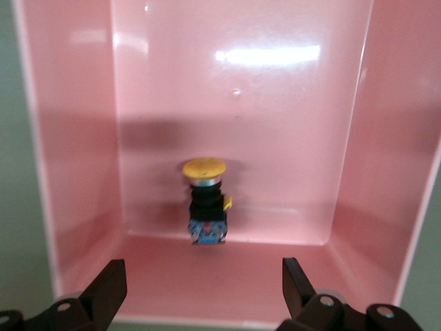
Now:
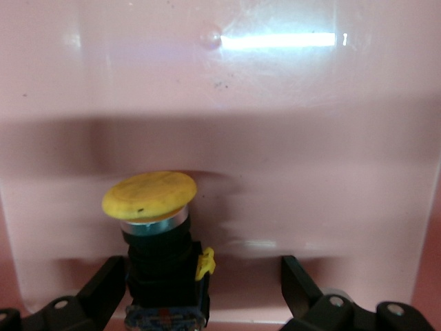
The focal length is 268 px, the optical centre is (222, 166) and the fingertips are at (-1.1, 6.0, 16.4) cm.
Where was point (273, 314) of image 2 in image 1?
[259, 237]
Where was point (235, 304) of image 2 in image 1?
[239, 230]
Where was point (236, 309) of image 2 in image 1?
[239, 233]
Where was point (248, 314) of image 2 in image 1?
[245, 236]
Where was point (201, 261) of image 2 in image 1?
[226, 201]
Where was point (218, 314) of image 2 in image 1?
[229, 234]
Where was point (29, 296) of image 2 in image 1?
[127, 221]
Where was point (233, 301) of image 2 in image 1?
[238, 228]
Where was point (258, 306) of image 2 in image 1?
[251, 232]
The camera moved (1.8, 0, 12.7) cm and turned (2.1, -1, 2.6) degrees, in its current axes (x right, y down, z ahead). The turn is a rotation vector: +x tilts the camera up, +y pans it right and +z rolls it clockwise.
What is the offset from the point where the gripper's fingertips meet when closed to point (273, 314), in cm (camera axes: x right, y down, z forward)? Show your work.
Same point in image 1: (259, 237)
Lens distortion: small
Corrected for the turn = (259, 237) rotated by (-2.1, 1, -2.6) degrees = (268, 246)
Disparity in y = 246 − 314 = -68 px
Pixels from centre = 246 − 166 = 80 px
Depth = (focal length × move down − pixels from centre × move ahead) / disparity = (268 × 0 − 80 × 12.7) / (-68) = (0 − 1016) / (-68) = -1016 / (-68) = 14.9 cm
Right of the camera = (x − centre x) × depth / focal length = (273 − 222) × 14.9 / 268 = 2.8 cm
Down from the camera = (y − centre y) × depth / focal length = (314 − 166) × 14.9 / 268 = 8.2 cm
From the fingertips = (right, down, depth) − fingertips = (2.8, 8.2, 14.9) − (-1.1, 6.0, 16.4) = (3.9, 2.2, -1.5) cm
If I closed now, would that point be between the fingertips? no
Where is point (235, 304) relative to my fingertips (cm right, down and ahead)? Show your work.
Same point in image 1: (239, 230)
Lens distortion: small
Corrected for the turn = (239, 230) rotated by (-2.1, 1, -2.6) degrees = (247, 240)
Disparity in y = 240 − 304 = -64 px
Pixels from centre = 240 − 166 = 74 px
Depth = (focal length × move down − pixels from centre × move ahead) / disparity = (268 × 0 − 74 × 12.7) / (-64) = (0 − 939.8) / (-64) = -939.8 / (-64) = 14.7 cm
Right of the camera = (x − centre x) × depth / focal length = (235 − 222) × 14.7 / 268 = 0.7 cm
Down from the camera = (y − centre y) × depth / focal length = (304 − 166) × 14.7 / 268 = 7.6 cm
From the fingertips = (right, down, depth) − fingertips = (0.7, 7.6, 14.7) − (-1.1, 6.0, 16.4) = (1.8, 1.6, -1.7) cm
If I closed now, would that point be between the fingertips? maybe
